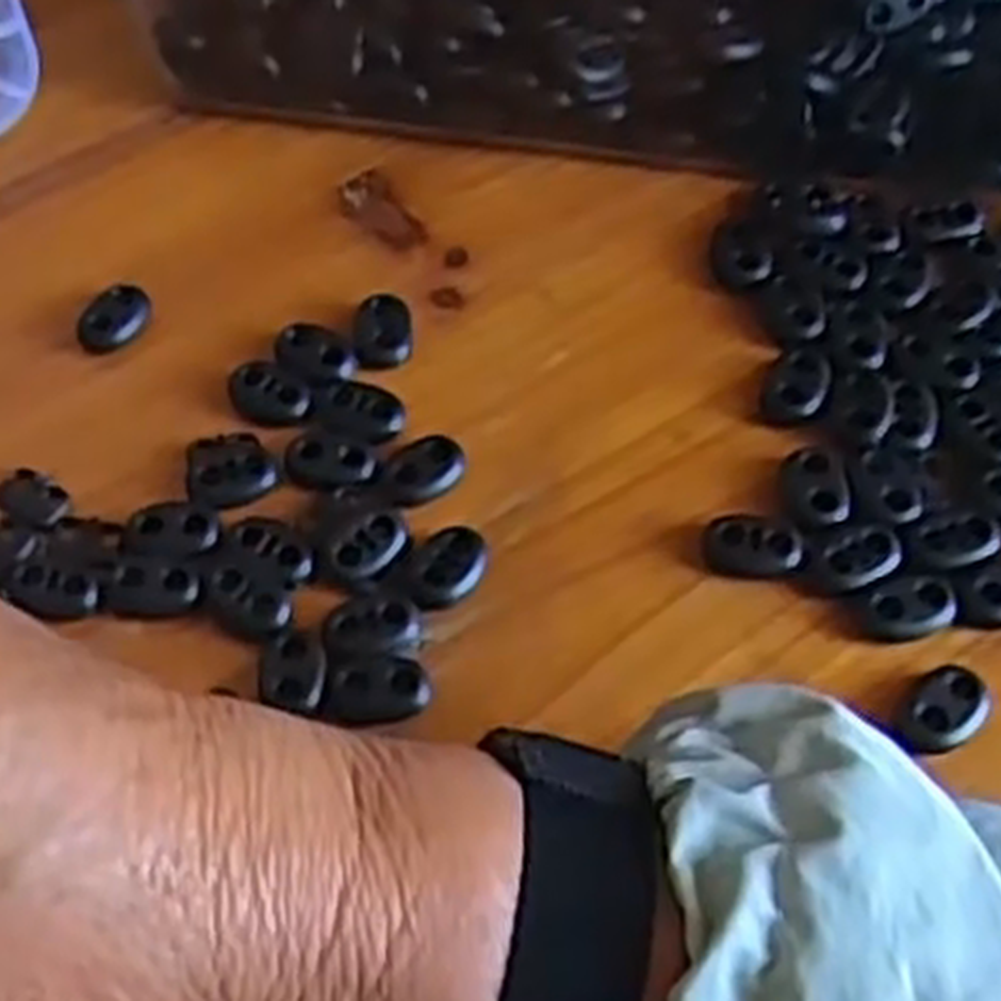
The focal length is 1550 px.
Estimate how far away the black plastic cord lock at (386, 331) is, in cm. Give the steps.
Edge pixels: (381, 293), (381, 369)
Real size ≈ 1.9 cm
Apparent size = 369 - 293 = 76 px
Distance = focal length × real size / apparent size = 1550 × 1.9 / 76 = 38.8 cm
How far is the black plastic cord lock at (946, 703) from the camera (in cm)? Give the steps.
Edge pixels: (904, 709), (991, 709)
Real size ≈ 1.9 cm
Apparent size = 991 - 904 = 87 px
Distance = focal length × real size / apparent size = 1550 × 1.9 / 87 = 33.9 cm
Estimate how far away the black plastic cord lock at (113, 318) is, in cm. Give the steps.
Edge pixels: (77, 318), (150, 317)
Real size ≈ 1.9 cm
Apparent size = √((150 - 77)² + (318 - 317)²) = 73 px
Distance = focal length × real size / apparent size = 1550 × 1.9 / 73 = 40.3 cm
